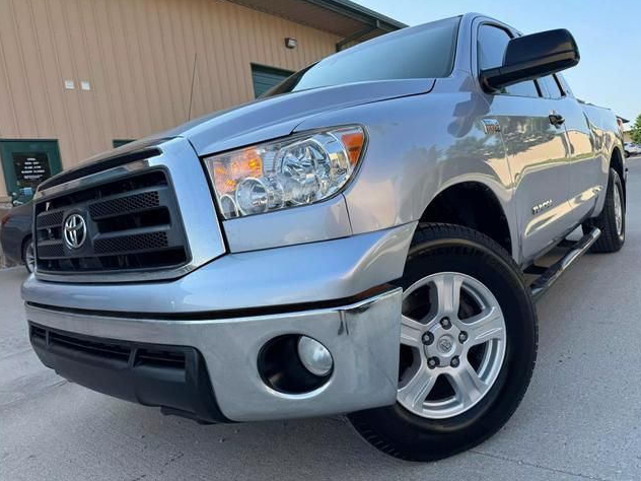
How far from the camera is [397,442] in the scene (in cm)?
174

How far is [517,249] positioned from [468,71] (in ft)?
2.92

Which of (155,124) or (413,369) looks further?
(155,124)

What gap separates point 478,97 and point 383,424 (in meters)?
1.50

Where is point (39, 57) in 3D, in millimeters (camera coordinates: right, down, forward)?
(-5256, -3419, 9402)

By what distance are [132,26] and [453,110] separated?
34.3ft

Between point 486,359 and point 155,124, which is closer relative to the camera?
point 486,359

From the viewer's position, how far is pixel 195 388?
152 cm

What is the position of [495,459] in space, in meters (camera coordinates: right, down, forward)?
(0.65, 0.81, 1.87)

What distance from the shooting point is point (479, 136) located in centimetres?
215

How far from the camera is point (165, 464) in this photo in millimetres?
2091

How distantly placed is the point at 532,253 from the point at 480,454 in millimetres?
1248

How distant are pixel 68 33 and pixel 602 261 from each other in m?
10.00

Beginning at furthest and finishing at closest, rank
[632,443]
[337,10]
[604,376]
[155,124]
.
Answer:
[337,10] > [155,124] > [604,376] > [632,443]

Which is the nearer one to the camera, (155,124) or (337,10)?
(155,124)

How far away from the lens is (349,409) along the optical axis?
154 centimetres

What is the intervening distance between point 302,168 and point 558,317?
251cm

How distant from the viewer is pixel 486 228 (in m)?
2.43

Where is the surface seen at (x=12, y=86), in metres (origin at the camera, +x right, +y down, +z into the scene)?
(-5.59, -2.79, 9.14)

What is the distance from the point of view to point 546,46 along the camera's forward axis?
2336 mm

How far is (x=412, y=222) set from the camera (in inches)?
66.3

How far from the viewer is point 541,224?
2.79m

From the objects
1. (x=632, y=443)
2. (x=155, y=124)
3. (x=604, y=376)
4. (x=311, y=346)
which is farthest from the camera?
(x=155, y=124)
